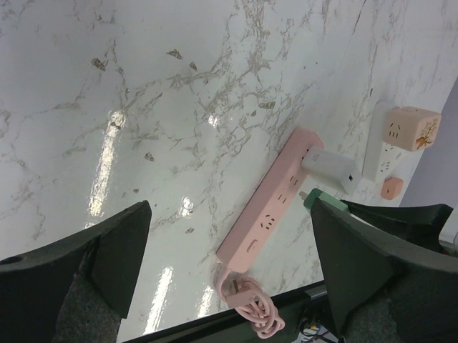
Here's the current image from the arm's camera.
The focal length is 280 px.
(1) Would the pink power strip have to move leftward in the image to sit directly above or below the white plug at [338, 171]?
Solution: no
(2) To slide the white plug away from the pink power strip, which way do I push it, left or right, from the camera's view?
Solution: right
